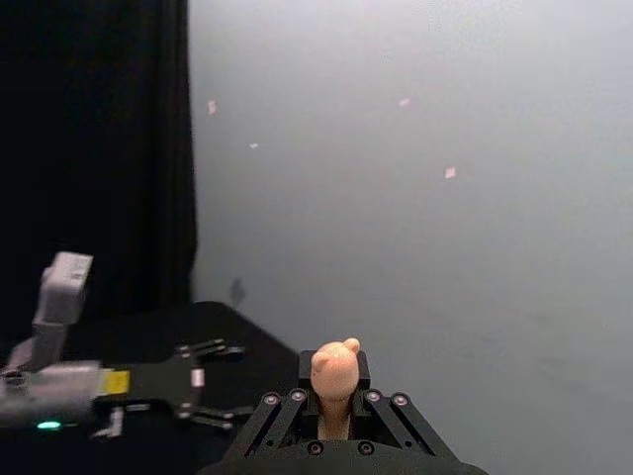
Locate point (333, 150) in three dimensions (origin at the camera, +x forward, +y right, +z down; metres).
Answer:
(0.618, 0.031, -0.138)

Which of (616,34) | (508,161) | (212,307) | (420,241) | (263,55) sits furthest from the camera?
(212,307)

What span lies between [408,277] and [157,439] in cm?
39.1

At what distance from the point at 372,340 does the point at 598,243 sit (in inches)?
13.00

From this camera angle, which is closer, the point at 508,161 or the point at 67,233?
the point at 508,161

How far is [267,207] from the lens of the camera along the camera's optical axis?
0.77m

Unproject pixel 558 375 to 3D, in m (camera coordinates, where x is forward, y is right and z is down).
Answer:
(0.404, 0.256, 0.144)

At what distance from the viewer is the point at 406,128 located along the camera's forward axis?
51.3 centimetres

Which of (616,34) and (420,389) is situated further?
(420,389)

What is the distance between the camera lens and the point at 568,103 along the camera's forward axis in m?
0.37

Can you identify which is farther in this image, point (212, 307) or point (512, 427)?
point (212, 307)

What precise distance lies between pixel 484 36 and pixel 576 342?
340 millimetres

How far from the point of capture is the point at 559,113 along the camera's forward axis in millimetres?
380

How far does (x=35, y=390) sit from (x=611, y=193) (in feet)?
1.79

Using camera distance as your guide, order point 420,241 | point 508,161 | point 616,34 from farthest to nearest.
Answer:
point 420,241 > point 508,161 > point 616,34

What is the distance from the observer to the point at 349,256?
24.25 inches

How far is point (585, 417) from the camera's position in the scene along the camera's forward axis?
0.39 metres

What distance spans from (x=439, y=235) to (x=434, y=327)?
122 mm

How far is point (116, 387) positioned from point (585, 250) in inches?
18.59

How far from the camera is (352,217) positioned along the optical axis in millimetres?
602

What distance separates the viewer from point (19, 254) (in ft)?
2.72

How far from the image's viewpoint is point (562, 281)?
392 mm

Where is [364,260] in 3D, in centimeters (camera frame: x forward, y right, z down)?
(59.3, 7.7, 3.5)
